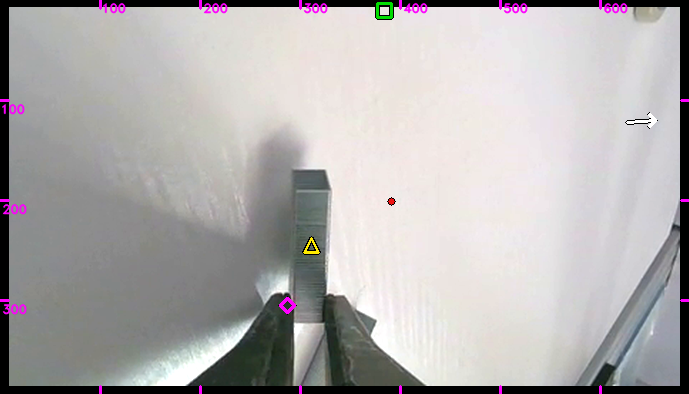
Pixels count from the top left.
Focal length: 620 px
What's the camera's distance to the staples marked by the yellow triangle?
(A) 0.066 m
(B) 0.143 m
(B) 0.143 m

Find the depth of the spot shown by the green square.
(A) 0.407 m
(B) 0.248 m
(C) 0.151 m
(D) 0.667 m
(C) 0.151 m

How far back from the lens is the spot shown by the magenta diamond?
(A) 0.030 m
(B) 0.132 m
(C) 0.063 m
(B) 0.132 m

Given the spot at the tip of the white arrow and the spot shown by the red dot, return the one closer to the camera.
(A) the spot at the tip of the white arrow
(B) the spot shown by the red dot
(B) the spot shown by the red dot

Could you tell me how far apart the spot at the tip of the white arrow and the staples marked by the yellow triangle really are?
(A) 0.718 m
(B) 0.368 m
(B) 0.368 m

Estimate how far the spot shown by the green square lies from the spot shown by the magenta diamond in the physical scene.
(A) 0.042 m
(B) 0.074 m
(B) 0.074 m

